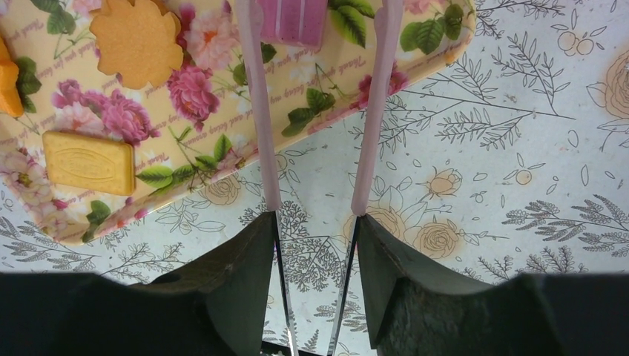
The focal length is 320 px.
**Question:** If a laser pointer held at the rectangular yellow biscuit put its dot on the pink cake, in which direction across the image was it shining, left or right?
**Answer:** Right

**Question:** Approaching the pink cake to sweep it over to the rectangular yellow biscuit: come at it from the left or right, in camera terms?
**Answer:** Right

